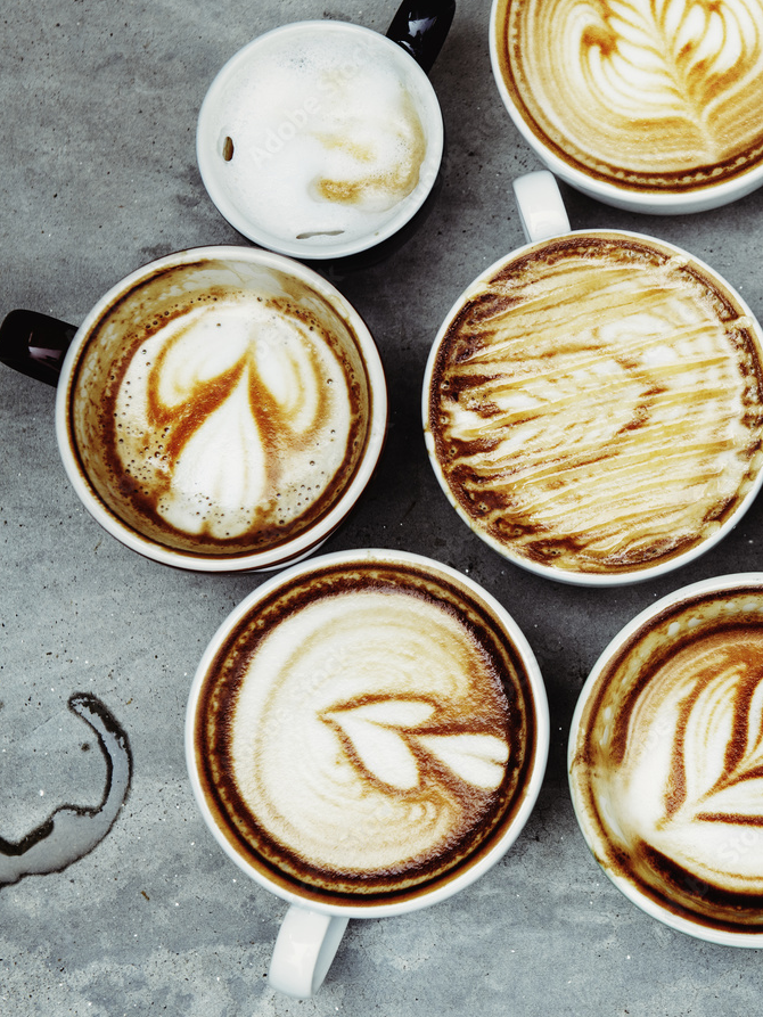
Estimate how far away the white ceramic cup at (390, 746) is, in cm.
73.0
